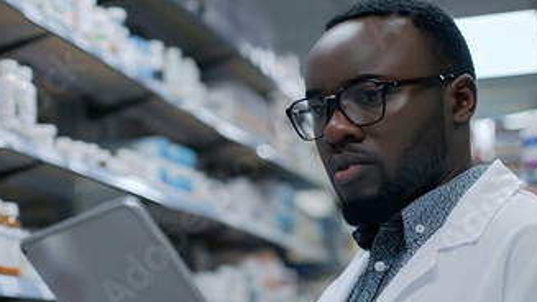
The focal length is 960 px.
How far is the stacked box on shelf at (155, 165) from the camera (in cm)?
386.5
